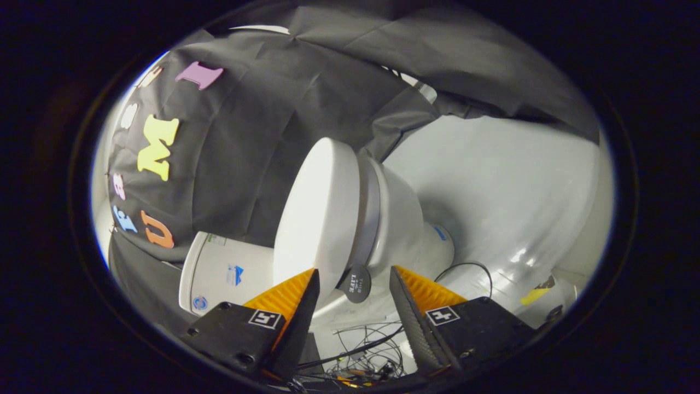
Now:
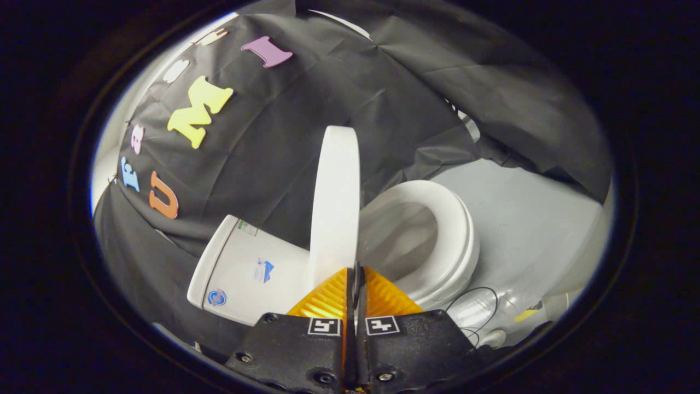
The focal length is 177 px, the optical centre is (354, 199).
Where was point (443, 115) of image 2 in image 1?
[387, 82]
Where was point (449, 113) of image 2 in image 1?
[392, 78]
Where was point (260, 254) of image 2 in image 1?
[229, 261]
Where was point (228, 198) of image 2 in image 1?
[208, 217]
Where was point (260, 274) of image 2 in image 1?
[232, 278]
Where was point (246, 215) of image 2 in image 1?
[229, 227]
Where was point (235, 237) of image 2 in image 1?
[206, 249]
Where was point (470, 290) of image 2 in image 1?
[453, 268]
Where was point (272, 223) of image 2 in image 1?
[254, 228]
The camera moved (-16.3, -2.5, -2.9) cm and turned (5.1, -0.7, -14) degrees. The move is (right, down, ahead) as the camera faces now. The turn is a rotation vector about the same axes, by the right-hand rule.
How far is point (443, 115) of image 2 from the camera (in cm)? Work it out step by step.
Match in image 1: (387, 82)
Lens distortion: too large to triangulate
Depth by eye ≈ 77.6 cm
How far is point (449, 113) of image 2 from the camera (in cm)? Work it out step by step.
Match in image 1: (392, 78)
Lens distortion: too large to triangulate
Depth by eye ≈ 75.5 cm
